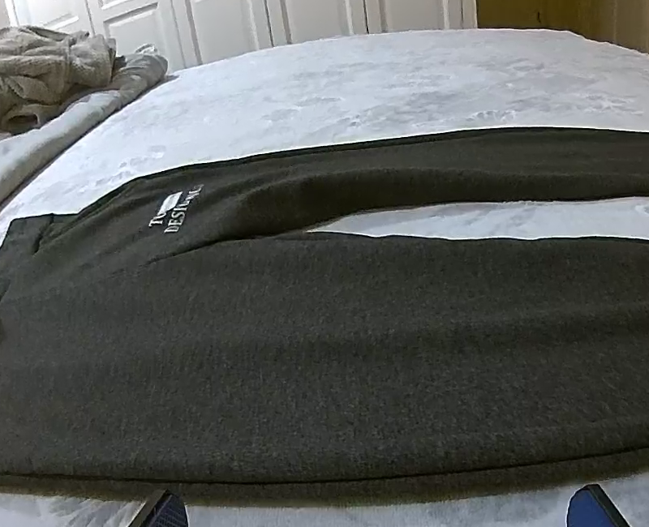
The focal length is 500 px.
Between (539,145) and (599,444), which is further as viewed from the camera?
(539,145)

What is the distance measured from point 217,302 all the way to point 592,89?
0.671 metres

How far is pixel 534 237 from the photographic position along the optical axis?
1.013 feet

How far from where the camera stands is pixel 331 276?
0.290 meters

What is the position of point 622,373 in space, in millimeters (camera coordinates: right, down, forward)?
(133, 45, 193)

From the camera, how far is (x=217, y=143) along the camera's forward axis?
2.094ft

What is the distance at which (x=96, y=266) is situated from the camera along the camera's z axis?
1.212 ft

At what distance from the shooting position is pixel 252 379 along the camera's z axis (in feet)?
0.754

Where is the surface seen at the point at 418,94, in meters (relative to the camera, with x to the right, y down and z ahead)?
(0.128, -0.248, 0.693)

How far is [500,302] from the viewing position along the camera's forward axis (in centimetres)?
24.9

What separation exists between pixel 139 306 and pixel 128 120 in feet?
2.643

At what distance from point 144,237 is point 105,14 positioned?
228.2cm

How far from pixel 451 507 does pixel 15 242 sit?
1.618 feet

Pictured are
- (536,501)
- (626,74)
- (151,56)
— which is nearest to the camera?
(536,501)

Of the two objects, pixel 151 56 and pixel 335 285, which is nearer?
pixel 335 285

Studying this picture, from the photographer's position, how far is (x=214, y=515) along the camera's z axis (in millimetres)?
176

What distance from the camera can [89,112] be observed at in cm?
102.9

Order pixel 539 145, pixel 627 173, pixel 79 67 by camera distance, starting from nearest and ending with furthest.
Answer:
pixel 627 173 → pixel 539 145 → pixel 79 67

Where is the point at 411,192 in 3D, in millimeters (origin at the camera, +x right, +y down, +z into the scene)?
(64, -54, 373)

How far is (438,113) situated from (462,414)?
1.563ft

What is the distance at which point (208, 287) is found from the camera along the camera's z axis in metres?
0.305

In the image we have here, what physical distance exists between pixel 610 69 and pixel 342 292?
0.855 metres

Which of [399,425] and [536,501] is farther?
[399,425]
